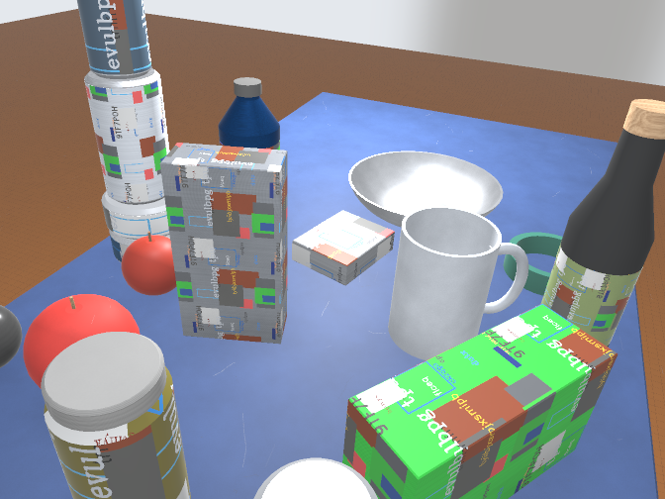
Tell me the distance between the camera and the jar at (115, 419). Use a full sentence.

From where the picture was taken, the jar at (115, 419) is about 26.3cm away.

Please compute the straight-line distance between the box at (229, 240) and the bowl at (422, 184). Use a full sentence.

The bowl at (422, 184) lies at a distance from the box at (229, 240) of about 38.7cm.

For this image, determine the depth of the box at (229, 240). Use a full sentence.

The box at (229, 240) appears at a camera distance of 43.1cm.

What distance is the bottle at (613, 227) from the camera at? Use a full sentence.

Relative to the camera, the bottle at (613, 227) sits at a depth of 38.5cm.

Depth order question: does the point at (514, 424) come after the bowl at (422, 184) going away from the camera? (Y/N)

N.

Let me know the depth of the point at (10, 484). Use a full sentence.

The picture puts the point at (10, 484) at a depth of 36.3cm.

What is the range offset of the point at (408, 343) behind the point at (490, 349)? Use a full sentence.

The additional distance from the camera to the point at (408, 343), beyond the point at (490, 349), is 12.9cm.

